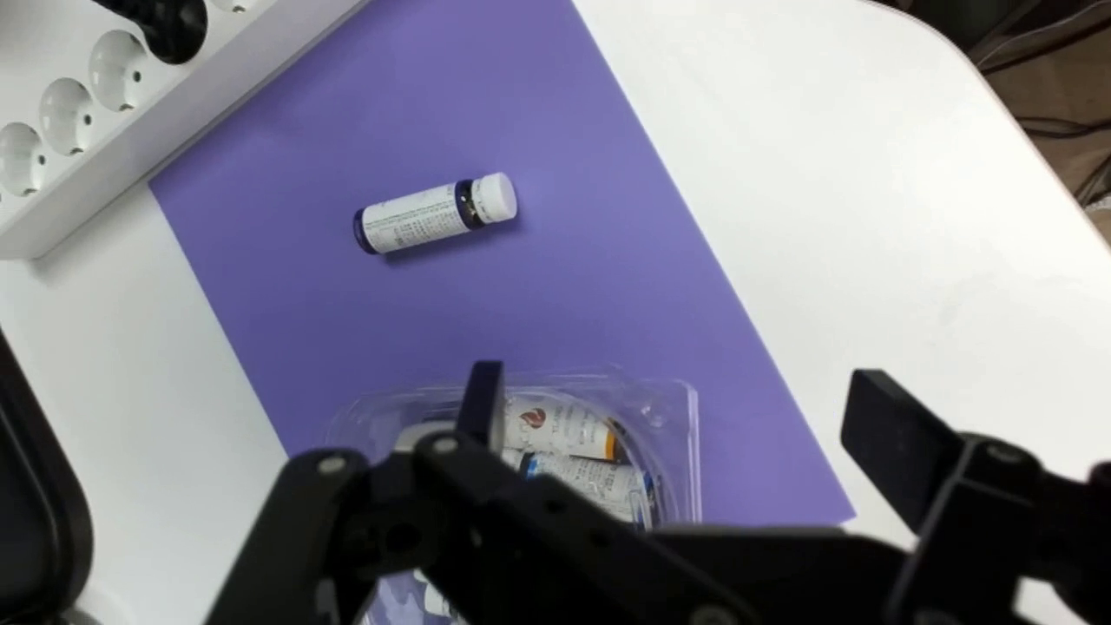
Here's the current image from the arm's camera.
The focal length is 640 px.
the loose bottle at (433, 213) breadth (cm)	2.4
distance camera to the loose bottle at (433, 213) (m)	0.297
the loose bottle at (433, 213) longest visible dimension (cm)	8.1
